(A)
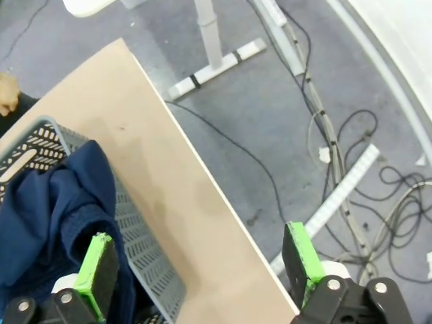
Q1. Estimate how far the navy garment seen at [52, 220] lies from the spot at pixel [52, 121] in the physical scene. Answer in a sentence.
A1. Taking depth into account, the spot at pixel [52, 121] and the navy garment seen at [52, 220] are 0.12 m apart.

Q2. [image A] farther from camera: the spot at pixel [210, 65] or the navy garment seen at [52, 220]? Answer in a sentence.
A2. Between the navy garment seen at [52, 220] and the spot at pixel [210, 65], the one that lies farther from the camera is the spot at pixel [210, 65].

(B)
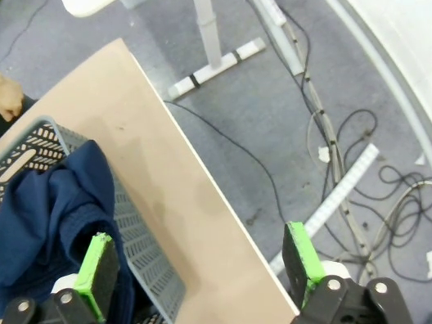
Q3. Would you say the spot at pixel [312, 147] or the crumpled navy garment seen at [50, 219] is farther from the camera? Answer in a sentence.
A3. Ranking the spot at pixel [312, 147] and the crumpled navy garment seen at [50, 219] by depth, the farther comes out as the spot at pixel [312, 147].

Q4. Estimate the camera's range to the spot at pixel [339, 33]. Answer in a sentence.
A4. The distance between the lens and the spot at pixel [339, 33] is 1.30 m.

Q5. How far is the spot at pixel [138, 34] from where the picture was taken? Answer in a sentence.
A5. The camera sees the spot at pixel [138, 34] at a depth of 1.39 m.

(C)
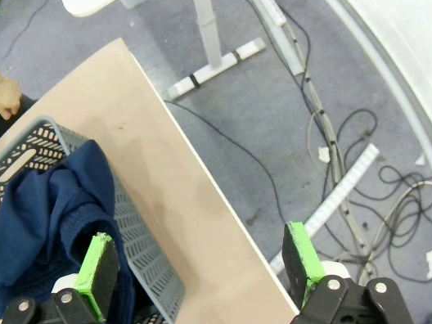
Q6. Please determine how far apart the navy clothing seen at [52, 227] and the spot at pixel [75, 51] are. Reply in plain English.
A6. Straight-line distance, the navy clothing seen at [52, 227] to the spot at pixel [75, 51]: 1.47 m.

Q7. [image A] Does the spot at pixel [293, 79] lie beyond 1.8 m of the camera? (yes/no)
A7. no

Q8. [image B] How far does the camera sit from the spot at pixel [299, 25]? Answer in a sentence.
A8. The spot at pixel [299, 25] lies at roughly 1.32 m from the camera.

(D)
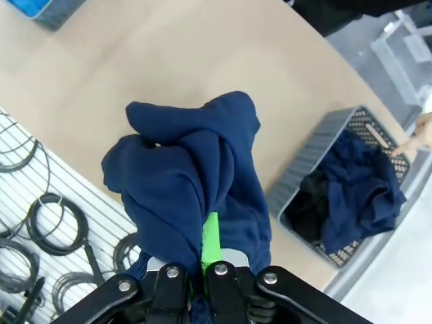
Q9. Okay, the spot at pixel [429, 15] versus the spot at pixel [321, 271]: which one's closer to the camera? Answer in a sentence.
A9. Depth-wise, of the spot at pixel [429, 15] and the spot at pixel [321, 271], the nearer is the spot at pixel [321, 271].

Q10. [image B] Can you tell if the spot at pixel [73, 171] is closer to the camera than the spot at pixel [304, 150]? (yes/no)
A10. yes

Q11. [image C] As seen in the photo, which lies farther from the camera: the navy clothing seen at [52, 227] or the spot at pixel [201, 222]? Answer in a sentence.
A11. In terms of distance to the camera, between the navy clothing seen at [52, 227] and the spot at pixel [201, 222] the larger belongs to the spot at pixel [201, 222].

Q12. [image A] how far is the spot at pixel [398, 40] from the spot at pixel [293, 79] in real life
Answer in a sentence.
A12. The real-world distance between the spot at pixel [293, 79] and the spot at pixel [398, 40] is approximately 0.54 m.

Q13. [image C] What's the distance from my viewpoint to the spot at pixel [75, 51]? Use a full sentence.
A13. The camera's distance to the spot at pixel [75, 51] comes out to 1.42 m.

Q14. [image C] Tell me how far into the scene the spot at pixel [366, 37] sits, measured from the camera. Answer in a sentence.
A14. The spot at pixel [366, 37] is at a depth of 1.27 m.

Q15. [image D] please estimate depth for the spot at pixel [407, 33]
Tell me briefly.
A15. The depth of the spot at pixel [407, 33] is 1.62 m.

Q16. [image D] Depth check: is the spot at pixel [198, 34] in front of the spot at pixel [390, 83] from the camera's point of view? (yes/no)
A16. yes

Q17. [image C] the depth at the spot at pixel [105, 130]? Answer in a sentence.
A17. Relative to the camera, the spot at pixel [105, 130] sits at a depth of 0.43 m.

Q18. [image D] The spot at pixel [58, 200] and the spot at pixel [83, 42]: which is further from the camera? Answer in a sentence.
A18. Checking the spot at pixel [58, 200] against the spot at pixel [83, 42], the farther from the camera turns out to be the spot at pixel [58, 200].

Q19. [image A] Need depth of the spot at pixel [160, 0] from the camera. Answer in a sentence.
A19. Relative to the camera, the spot at pixel [160, 0] sits at a depth of 1.40 m.

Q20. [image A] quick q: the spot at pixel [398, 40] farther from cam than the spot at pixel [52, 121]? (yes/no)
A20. yes

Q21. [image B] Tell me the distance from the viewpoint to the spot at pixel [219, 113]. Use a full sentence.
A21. The camera's distance to the spot at pixel [219, 113] comes out to 1.32 m.

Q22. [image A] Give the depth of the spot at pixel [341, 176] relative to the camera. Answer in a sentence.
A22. The spot at pixel [341, 176] is at a depth of 1.25 m.

